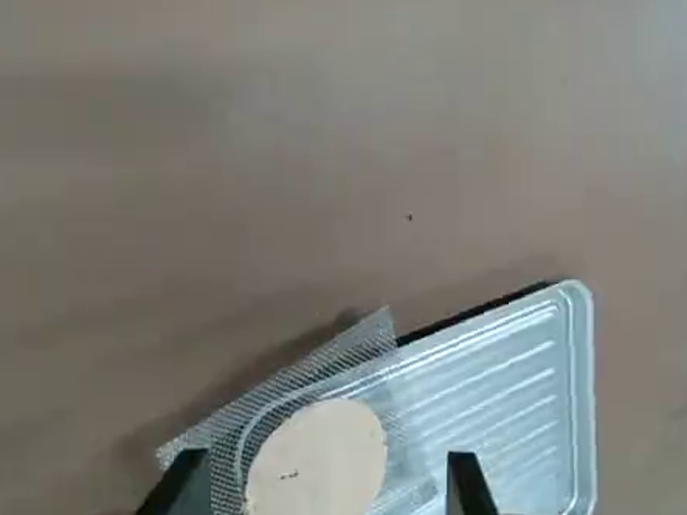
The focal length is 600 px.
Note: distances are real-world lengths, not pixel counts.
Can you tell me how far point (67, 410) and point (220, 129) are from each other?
0.430 feet

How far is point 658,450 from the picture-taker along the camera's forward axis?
494 mm

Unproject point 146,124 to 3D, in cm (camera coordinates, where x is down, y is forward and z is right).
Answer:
(-5.3, 24.3, -7.8)

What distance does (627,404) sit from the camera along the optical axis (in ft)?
1.506

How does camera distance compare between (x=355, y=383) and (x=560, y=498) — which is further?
(x=560, y=498)

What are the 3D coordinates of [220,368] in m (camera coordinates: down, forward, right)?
(0.051, 0.275, -0.056)

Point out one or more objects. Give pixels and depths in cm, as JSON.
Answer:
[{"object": "ribbed tray", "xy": [486, 396], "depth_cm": 36.7}]

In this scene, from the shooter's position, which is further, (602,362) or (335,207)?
(602,362)

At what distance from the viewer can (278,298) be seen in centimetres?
28.6

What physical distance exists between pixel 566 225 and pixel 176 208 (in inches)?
9.97

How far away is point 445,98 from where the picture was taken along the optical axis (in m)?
0.321

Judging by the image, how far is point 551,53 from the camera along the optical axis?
1.173ft

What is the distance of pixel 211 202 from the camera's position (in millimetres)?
262

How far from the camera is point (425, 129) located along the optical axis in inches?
12.48

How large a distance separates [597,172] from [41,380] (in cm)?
34.6

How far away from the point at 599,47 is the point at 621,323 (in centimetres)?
19.6

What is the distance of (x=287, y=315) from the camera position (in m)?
0.290

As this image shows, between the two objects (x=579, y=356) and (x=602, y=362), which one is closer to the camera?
(x=579, y=356)
